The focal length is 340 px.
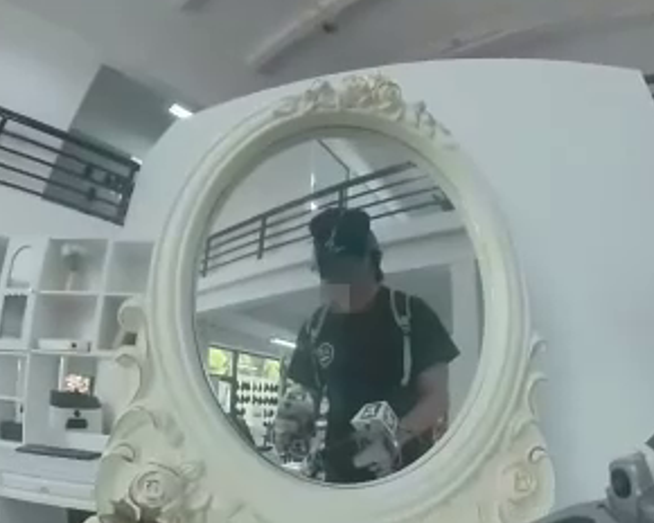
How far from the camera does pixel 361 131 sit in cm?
62.5

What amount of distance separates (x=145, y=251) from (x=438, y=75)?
5.461ft

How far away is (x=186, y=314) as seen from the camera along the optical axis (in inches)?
17.13

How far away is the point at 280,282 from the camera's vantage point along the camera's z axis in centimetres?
53.2

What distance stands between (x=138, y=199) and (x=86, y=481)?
3.131 m

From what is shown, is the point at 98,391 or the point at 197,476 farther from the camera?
the point at 98,391

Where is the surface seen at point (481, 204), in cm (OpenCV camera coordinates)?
(26.2, -11.0, 57.7)

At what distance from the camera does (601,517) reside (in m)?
0.125

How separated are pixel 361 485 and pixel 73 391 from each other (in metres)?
2.656

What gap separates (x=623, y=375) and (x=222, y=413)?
813 mm

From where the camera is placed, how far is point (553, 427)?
1.980ft

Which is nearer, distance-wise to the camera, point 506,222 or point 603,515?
point 603,515

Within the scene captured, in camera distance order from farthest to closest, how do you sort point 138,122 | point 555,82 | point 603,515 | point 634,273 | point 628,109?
1. point 138,122
2. point 555,82
3. point 628,109
4. point 634,273
5. point 603,515

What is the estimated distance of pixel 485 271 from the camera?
55.3cm

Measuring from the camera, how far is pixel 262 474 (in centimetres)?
36.1

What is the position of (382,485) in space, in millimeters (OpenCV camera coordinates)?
(71, 298, 384)

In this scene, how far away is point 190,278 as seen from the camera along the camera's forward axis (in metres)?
0.459
